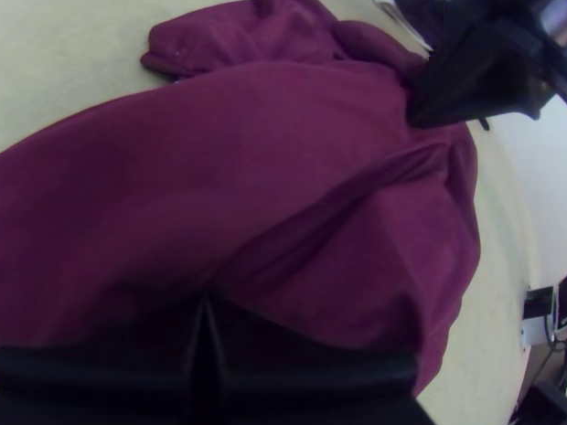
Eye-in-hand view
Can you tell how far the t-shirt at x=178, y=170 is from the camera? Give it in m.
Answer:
0.09 metres
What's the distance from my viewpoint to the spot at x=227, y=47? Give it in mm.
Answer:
121 millimetres
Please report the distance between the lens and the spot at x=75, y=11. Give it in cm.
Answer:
9 centimetres
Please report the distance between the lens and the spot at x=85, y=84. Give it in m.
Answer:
0.09 metres
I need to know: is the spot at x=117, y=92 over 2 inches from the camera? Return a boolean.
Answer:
true
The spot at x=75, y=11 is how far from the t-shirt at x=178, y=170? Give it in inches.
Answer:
4 inches
